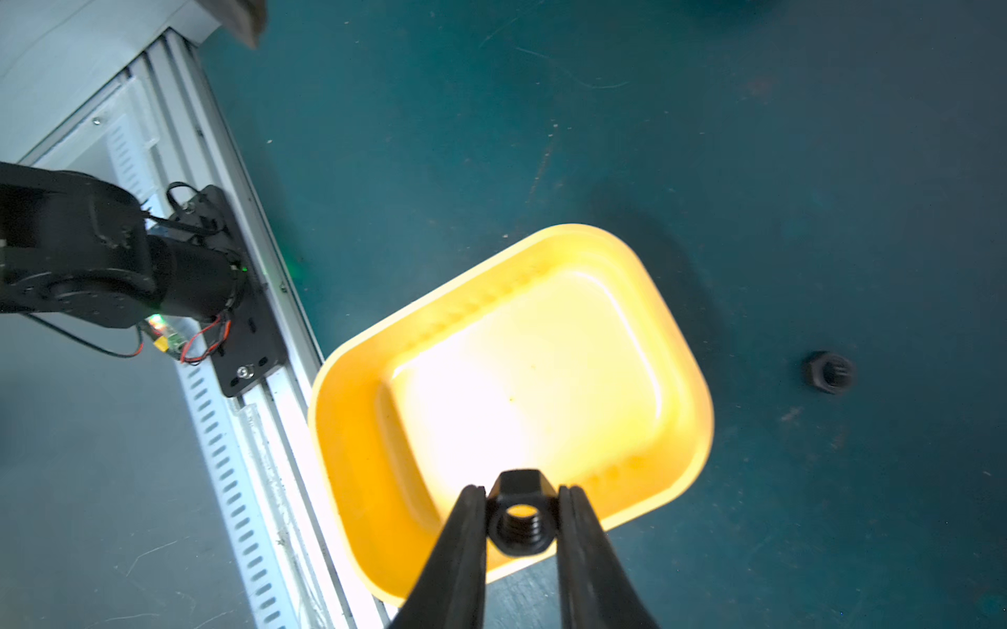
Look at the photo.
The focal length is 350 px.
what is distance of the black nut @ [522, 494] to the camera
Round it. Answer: It's roughly 8 cm from the lens.
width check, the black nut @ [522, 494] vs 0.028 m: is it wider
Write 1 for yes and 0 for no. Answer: 0
